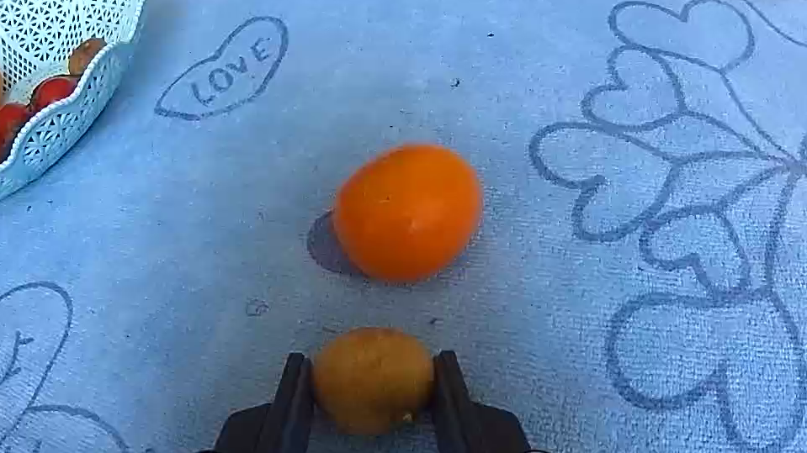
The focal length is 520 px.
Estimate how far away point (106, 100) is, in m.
0.223
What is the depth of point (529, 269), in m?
0.143
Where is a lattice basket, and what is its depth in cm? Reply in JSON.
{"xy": [37, 17], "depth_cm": 28.5}
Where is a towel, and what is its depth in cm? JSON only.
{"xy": [756, 260], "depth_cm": 12.7}
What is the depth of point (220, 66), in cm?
24.3
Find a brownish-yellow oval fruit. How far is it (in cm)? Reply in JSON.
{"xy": [374, 377], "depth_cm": 11.1}
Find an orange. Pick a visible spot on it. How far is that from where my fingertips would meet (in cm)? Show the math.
Where the fingertips would meet: pixel (376, 378), depth: about 12.9 cm
Orange: pixel (406, 214), depth: about 13.1 cm
Forward = object depth - fingertip depth = 13.1 - 12.9 = 0.2 cm
Right of the fingertips: about 0.8 cm
Down from the fingertips: about -4.2 cm
Straight-line distance = sqrt(forward^2 + right^2 + down^2) = sqrt(0.2^2 + 0.8^2 + (-4.2)^2) = 4.3 cm
